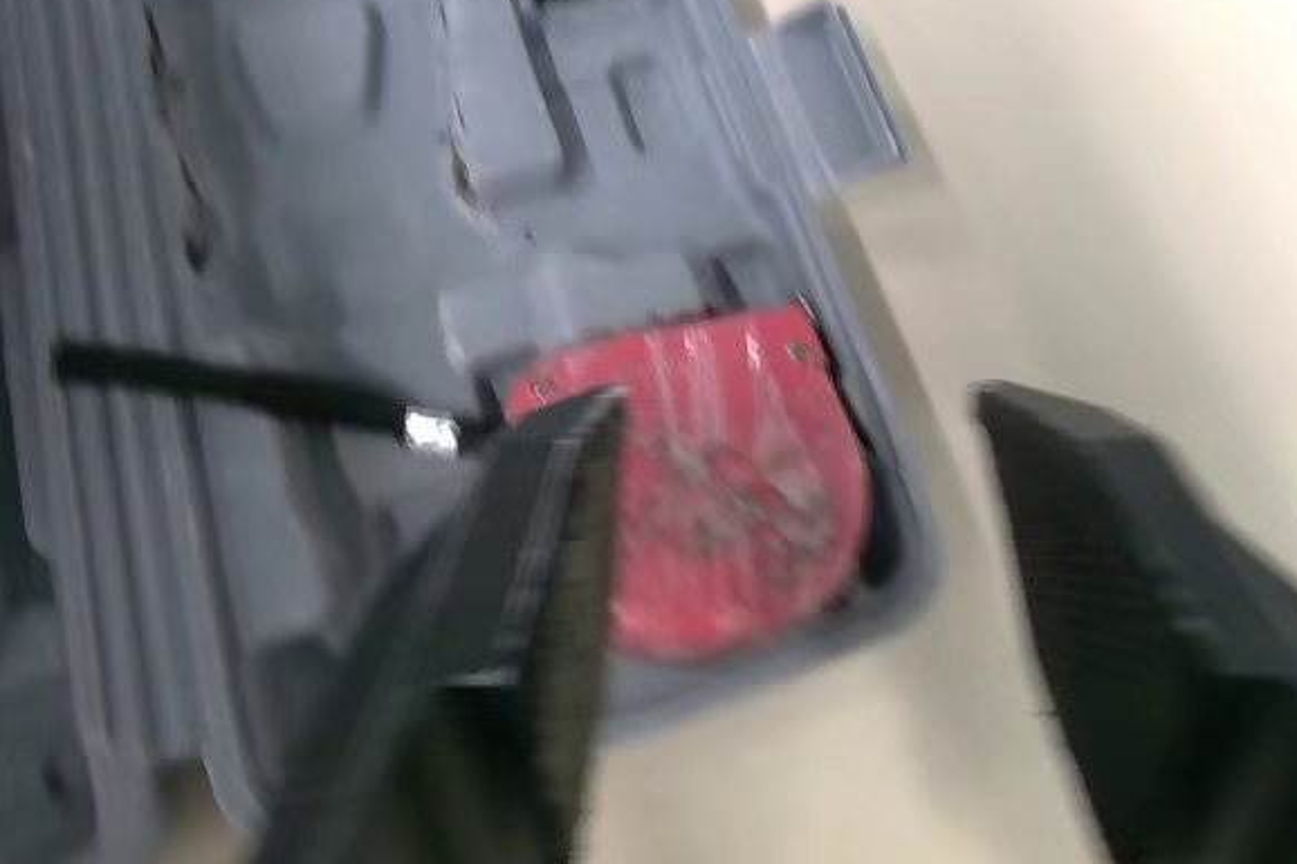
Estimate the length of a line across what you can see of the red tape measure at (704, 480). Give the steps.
Real size ~ 5.7 cm
Opposite edges: (646, 327), (765, 640)
Size in pixels = sqrt((765 - 646)**2 + (640 - 327)**2) = 335 px
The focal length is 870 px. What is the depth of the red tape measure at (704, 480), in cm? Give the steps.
Distance from the camera = focal length * real size / size in pixels = 870 * 5.7 / 335 = 14.8 cm
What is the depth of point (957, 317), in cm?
18.0
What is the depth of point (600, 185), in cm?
17.3
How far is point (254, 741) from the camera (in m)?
0.131
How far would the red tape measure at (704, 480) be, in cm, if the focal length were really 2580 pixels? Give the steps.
Distance from the camera = focal length * real size / size in pixels = 2580 * 5.7 / 335 = 43.9 cm
